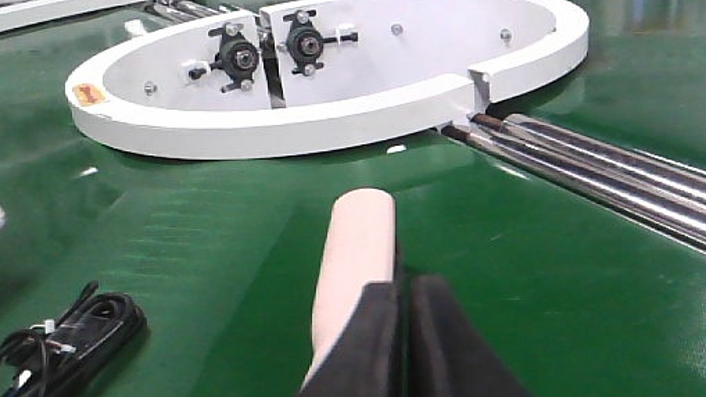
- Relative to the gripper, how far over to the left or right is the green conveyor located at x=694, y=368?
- Right 145 millimetres.
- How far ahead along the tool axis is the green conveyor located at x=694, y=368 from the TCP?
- 177 millimetres.
